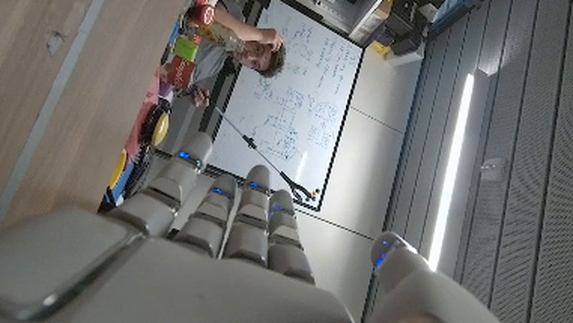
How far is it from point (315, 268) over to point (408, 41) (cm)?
Best guess: 172.5 cm.
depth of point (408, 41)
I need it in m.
Point (408, 41) sits about 2.506 m away.
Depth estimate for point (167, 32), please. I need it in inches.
Estimated at 21.8 in.
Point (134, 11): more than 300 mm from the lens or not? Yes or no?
Yes
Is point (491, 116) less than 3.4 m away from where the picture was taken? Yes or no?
Yes
